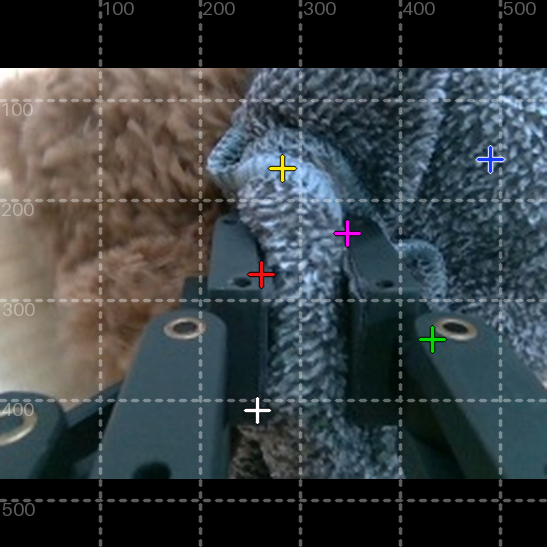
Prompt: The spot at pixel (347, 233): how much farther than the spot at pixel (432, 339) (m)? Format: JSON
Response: {"value_m": 0.026}

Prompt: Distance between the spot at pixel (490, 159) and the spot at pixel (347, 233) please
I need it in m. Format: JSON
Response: {"value_m": 0.032}

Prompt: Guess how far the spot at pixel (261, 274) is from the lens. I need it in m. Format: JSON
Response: {"value_m": 0.090}

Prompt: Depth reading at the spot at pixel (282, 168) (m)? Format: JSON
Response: {"value_m": 0.100}

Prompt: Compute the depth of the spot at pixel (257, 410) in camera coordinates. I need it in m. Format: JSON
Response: {"value_m": 0.088}

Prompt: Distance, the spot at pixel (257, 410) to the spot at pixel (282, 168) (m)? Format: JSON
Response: {"value_m": 0.047}

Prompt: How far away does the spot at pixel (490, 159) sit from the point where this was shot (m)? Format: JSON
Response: {"value_m": 0.101}

